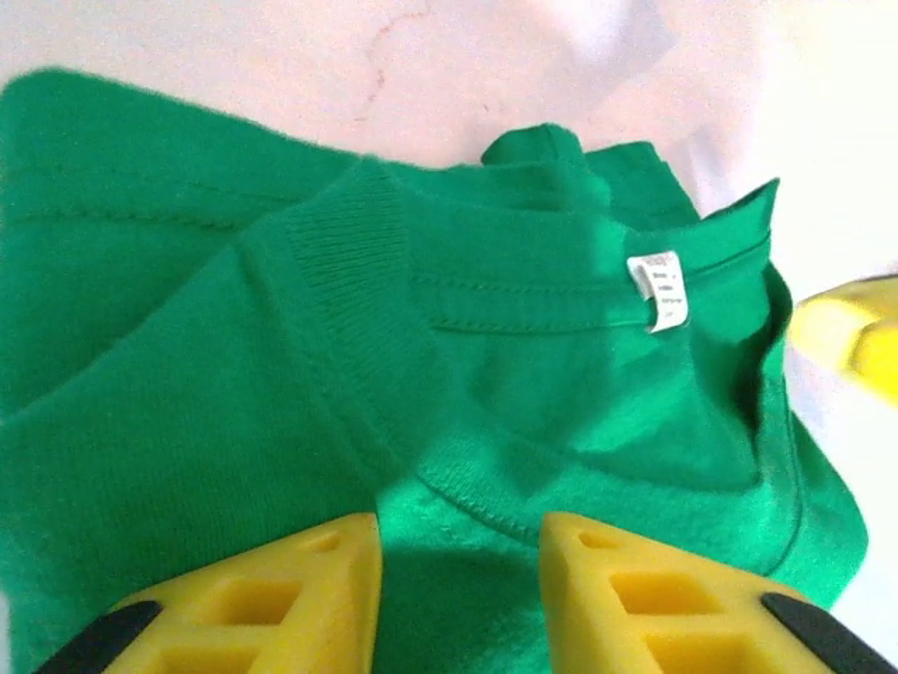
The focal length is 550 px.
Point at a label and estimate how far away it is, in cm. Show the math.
Position in the image: (655, 274)
Endpoints: (651, 256), (671, 327)
Span in the image = √((671 − 651)² + (327 − 256)²) = 74 px
Real span ≈ 1.9 cm
Distance = focal length × real span / span in the image = 550 × 1.9 / 74 = 14.1 cm
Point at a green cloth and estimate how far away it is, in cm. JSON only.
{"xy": [270, 336], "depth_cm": 8.6}
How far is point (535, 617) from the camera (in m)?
0.101
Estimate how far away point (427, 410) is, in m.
0.096
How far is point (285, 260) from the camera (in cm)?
8.8
